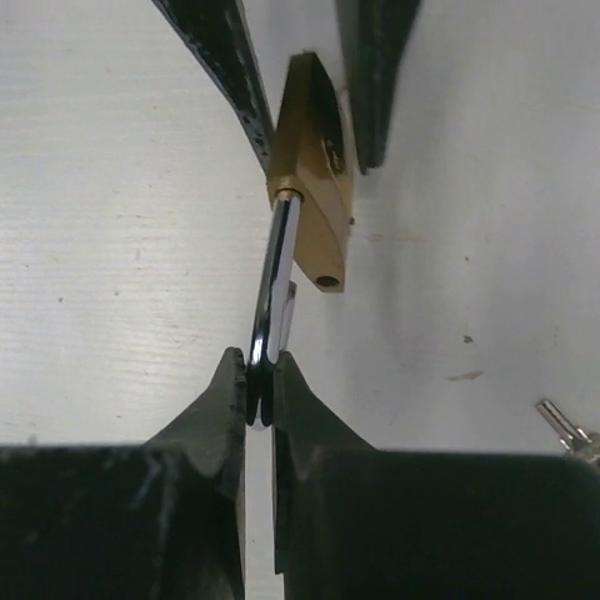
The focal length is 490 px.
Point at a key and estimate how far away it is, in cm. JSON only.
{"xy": [591, 449], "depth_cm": 20.7}
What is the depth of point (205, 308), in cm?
22.8
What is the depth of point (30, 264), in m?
0.24
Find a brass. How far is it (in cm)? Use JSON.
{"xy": [310, 161], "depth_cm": 14.1}
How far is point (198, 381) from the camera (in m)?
0.23
